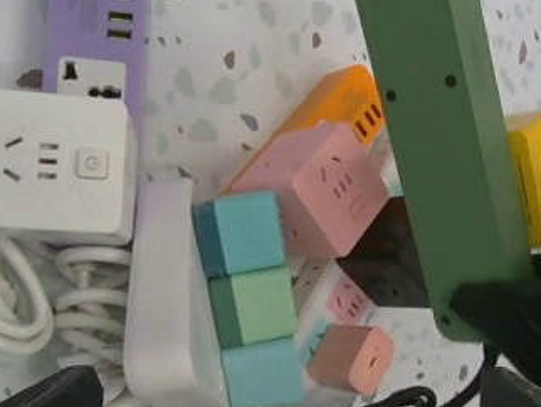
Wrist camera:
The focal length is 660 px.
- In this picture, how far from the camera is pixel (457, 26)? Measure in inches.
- 10.7 inches
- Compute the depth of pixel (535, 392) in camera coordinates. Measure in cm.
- 11.6 centimetres
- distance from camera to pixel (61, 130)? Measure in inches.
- 11.4 inches
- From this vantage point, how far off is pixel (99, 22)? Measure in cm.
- 35.9 centimetres
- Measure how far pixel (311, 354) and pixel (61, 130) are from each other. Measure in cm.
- 22.9 centimetres
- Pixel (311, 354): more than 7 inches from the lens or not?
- yes
